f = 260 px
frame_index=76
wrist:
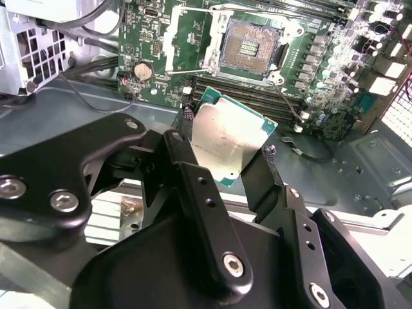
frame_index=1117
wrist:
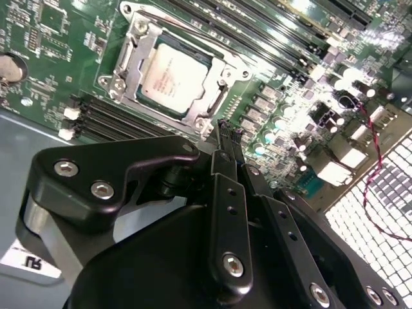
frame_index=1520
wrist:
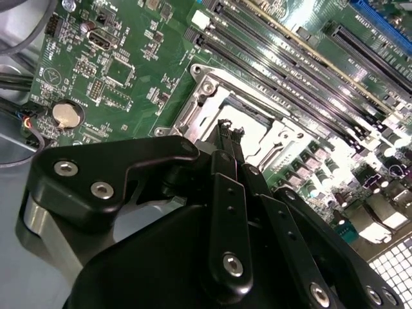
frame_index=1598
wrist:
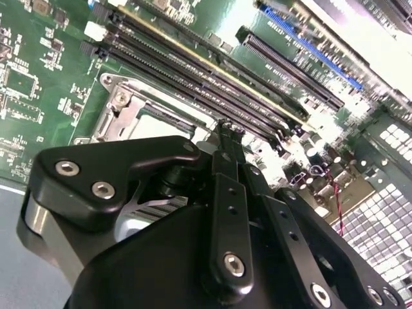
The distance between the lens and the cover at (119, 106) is 0.171 m.
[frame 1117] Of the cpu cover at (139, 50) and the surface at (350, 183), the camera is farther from the surface at (350, 183).
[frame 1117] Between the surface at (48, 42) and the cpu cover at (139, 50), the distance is 0.069 m.
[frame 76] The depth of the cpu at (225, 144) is 0.154 m.
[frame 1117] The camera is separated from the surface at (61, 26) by 0.178 m.
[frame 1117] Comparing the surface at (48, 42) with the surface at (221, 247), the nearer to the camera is the surface at (221, 247).
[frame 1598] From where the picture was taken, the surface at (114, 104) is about 0.167 m away.
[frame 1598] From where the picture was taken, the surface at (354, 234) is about 0.203 m away.
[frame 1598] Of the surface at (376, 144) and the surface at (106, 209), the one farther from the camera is the surface at (376, 144).
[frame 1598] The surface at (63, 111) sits 0.172 m from the camera.
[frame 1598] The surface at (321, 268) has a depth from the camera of 0.091 m.
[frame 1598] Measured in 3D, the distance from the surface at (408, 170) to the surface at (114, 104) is 0.206 m.
